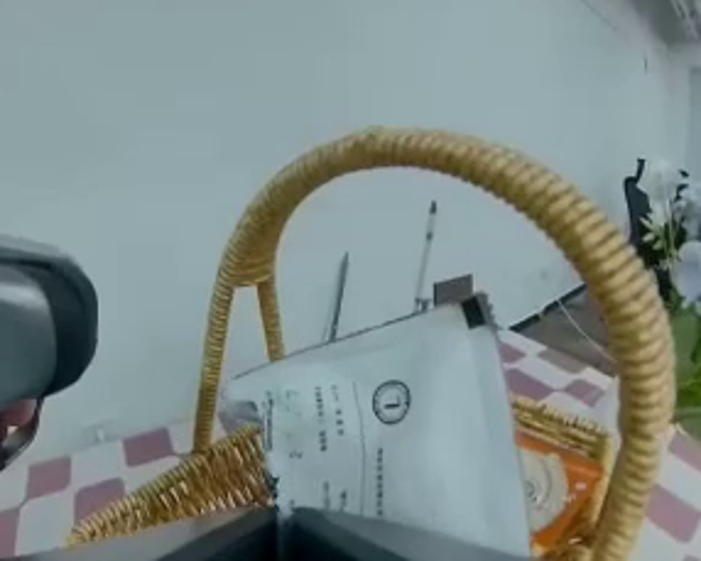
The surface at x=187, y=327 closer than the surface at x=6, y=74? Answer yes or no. No.
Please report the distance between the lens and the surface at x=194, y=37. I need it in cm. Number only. 81.1
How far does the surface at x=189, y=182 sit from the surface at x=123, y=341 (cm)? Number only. 47.9
